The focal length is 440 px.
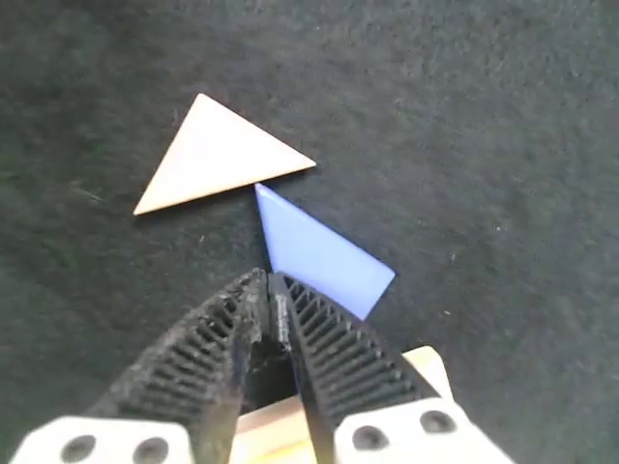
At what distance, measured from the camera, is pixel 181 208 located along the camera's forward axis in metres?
0.128

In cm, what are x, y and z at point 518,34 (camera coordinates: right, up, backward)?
(6.5, 5.8, -13.4)

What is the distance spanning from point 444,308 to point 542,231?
41mm

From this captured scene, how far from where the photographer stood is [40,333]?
129 millimetres

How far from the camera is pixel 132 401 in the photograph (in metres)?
0.080

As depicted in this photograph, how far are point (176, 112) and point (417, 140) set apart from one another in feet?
0.235

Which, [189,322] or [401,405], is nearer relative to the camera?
[401,405]

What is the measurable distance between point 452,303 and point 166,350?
9.5cm

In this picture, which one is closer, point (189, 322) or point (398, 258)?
point (189, 322)

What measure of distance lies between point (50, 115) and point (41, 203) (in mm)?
24

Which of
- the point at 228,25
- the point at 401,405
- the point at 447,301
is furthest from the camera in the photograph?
the point at 447,301

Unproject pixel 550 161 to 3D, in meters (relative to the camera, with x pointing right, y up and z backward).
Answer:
(0.079, 0.020, -0.142)

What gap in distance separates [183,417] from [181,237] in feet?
0.201

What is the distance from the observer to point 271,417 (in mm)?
138

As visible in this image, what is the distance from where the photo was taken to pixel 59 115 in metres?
0.120

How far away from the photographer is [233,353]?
0.096m

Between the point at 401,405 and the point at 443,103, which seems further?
the point at 443,103

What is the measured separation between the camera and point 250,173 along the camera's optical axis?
4.91 inches

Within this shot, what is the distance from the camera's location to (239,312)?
4.21 inches

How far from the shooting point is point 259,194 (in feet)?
0.418

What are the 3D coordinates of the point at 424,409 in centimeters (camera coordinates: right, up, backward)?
(2.1, -3.2, -7.8)

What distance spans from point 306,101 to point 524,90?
69 millimetres

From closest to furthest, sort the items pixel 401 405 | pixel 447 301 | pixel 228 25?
pixel 401 405
pixel 228 25
pixel 447 301
